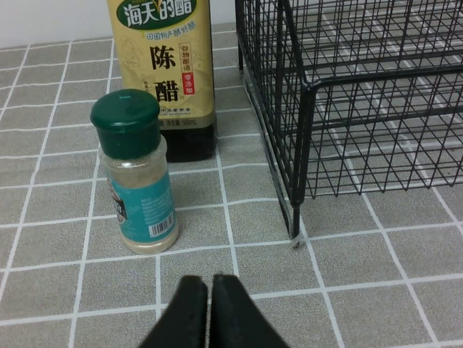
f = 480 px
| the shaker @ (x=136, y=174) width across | 0.034 m |
